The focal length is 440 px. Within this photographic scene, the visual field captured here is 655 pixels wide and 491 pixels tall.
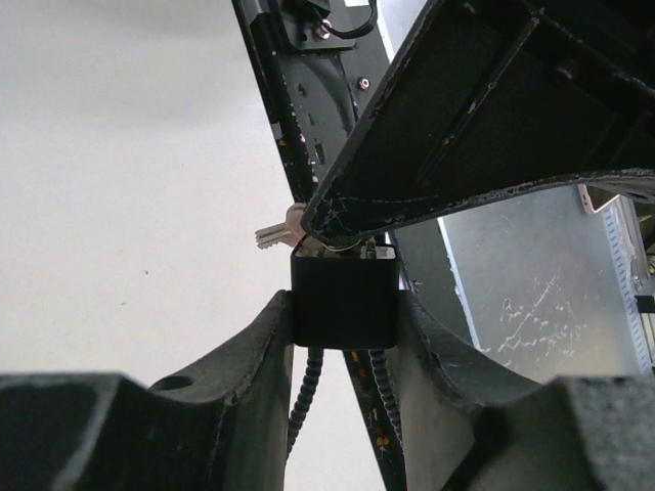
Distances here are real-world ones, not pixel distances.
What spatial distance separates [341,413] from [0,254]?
24.8cm

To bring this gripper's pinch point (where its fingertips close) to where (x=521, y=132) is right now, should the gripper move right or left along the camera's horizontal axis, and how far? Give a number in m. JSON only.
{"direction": "right", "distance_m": 0.046}

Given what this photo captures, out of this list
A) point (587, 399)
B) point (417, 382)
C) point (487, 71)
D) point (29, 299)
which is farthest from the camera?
point (29, 299)

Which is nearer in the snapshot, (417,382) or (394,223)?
(417,382)

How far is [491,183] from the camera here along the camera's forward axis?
0.121 m

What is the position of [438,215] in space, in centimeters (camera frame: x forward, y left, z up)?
(12.6, -3.2, 0.9)

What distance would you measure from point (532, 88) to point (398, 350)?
8.1 centimetres

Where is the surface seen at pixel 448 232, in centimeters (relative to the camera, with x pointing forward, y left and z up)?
(42.7, -12.0, 1.3)

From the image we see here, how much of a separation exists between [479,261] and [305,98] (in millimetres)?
240

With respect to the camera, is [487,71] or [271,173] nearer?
[487,71]

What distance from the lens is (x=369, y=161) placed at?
12.3cm

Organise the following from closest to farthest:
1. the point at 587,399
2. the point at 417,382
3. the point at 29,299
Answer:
the point at 587,399
the point at 417,382
the point at 29,299

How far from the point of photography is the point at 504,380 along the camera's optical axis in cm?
7.4

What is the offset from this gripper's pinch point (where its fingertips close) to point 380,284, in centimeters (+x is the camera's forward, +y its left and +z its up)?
(-1.7, -0.9, 0.6)

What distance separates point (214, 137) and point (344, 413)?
0.760ft

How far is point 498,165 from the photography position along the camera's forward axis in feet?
0.391

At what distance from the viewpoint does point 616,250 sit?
0.632m

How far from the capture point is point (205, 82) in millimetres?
311

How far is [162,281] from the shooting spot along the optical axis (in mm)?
283

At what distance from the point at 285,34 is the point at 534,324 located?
40.3 cm

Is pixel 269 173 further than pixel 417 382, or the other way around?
pixel 269 173

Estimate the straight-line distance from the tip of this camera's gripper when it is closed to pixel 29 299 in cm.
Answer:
19.3

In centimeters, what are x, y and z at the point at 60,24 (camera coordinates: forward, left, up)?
(26.6, 15.6, 13.0)

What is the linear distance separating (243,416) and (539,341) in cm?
50.8

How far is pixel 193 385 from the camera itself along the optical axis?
7.3 centimetres

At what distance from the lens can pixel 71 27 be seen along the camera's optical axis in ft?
0.883

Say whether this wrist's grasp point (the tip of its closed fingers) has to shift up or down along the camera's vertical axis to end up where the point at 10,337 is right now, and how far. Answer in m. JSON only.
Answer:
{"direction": "down", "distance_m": 0.030}
